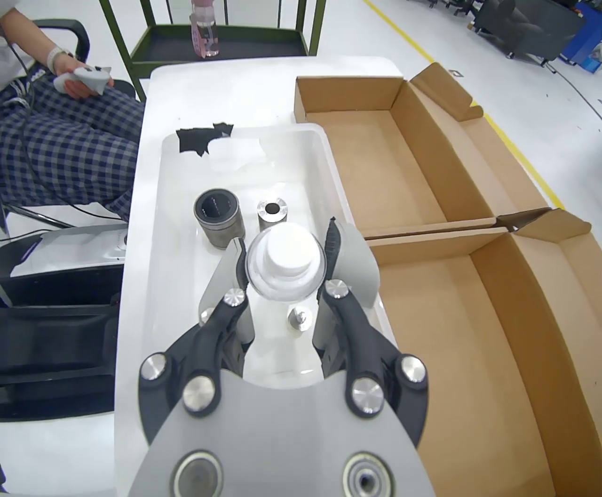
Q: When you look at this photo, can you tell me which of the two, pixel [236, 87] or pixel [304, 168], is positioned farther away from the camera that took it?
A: Between pixel [236, 87] and pixel [304, 168], the one lying at greater depth is pixel [236, 87].
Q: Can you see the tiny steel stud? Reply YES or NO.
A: YES
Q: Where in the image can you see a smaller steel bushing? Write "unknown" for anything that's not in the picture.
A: [271, 214]
